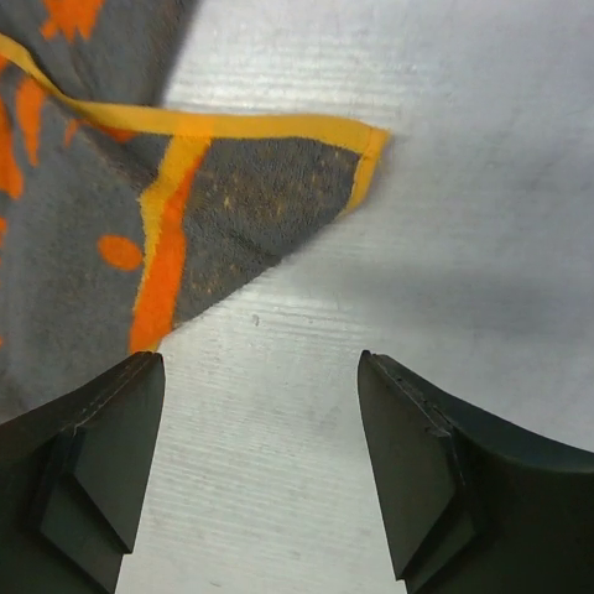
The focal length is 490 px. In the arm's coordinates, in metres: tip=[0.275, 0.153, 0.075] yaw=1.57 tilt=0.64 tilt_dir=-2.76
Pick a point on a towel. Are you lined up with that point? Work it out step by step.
Towel: pixel (86, 215)
Where the gripper would land if lowered straight down: (297, 293)
Offset right in the image ≈ -0.088 m
Offset up in the image ≈ 0.033 m
Image right, in the arm's axes = (cos(yaw), sin(yaw)) = (cos(1.57), sin(1.57)) = (0.001, 1.000)
Image up, in the arm's axes = (-sin(yaw), cos(yaw)) = (-1.000, 0.001)
Move = offset right × image right + offset up × image up = -0.088 × (0.001, 1.000) + 0.033 × (-1.000, 0.001) = (-0.033, -0.088) m
New position = tip + move = (0.275, 0.153) + (-0.033, -0.088) = (0.242, 0.065) m
Length of the move = √((-0.033)² + (-0.088)²) = 0.094 m
Lined up (within 0.02 m)? 0.094 ≥ 0.02, so no
